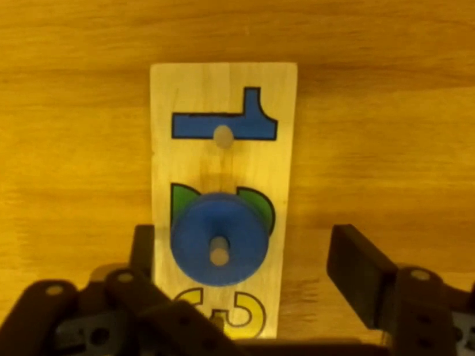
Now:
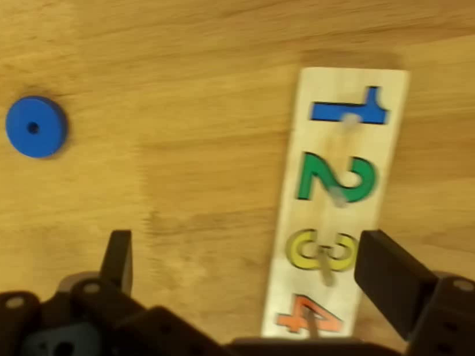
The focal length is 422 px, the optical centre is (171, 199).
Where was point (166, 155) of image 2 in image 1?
[56, 207]
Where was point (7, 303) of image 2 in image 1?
on the gripper
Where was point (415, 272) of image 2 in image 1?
on the gripper
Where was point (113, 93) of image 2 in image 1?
out of view
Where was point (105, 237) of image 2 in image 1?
out of view
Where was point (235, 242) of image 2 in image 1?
hidden
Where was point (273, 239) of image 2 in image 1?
hidden
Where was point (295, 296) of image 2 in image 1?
out of view
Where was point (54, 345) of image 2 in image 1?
on the gripper
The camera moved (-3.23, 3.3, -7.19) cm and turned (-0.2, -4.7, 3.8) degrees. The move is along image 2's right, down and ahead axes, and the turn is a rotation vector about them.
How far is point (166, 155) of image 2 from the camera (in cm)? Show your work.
Same point in image 1: (56, 207)
Lens distortion: small
With the camera's turn undone = (56, 207) rotated by (0.2, 4.7, -3.8) degrees = (93, 212)
Parallax in x = 93 - 166 = -73 px
Pixels from centre = 93 - 171 = -78 px
Depth = (focal length × move right - pixels from centre × move ahead) / parallax = (422 × (-3.23) - (-78) × (-7.19)) / (-73) = (-1363.06 - 560.82) / (-73) = -1923.88 / (-73) = 26.4 cm
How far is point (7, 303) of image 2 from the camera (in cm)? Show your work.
Same point in image 1: it moves with the camera, so can't triangulate
Depth by eye ≈ 10.3 cm
